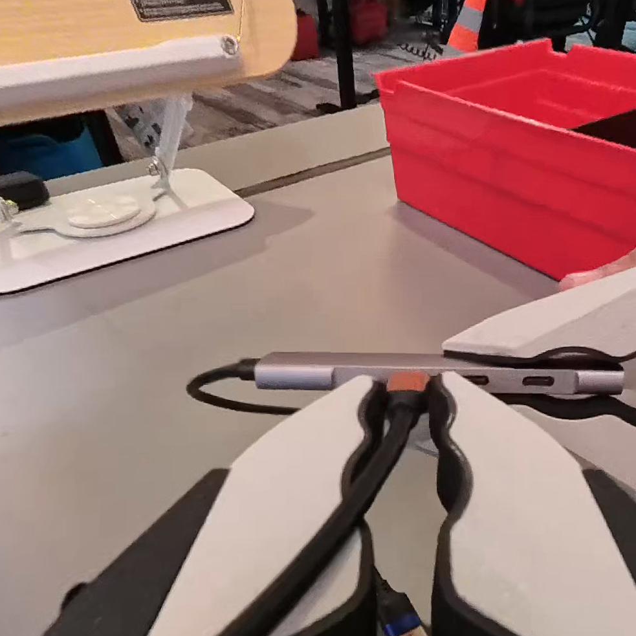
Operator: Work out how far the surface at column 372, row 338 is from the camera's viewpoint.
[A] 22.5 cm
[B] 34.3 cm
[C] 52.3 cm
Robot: B
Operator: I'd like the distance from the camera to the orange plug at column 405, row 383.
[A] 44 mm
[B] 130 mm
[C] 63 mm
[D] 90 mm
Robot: B
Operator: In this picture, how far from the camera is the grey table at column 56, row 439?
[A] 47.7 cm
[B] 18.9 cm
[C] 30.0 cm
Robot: C
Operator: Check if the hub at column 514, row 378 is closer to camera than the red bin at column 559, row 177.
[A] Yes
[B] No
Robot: A
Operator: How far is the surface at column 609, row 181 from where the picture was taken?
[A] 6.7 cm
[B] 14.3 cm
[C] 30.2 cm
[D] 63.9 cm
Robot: C
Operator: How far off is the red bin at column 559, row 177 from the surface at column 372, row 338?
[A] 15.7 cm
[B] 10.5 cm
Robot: A
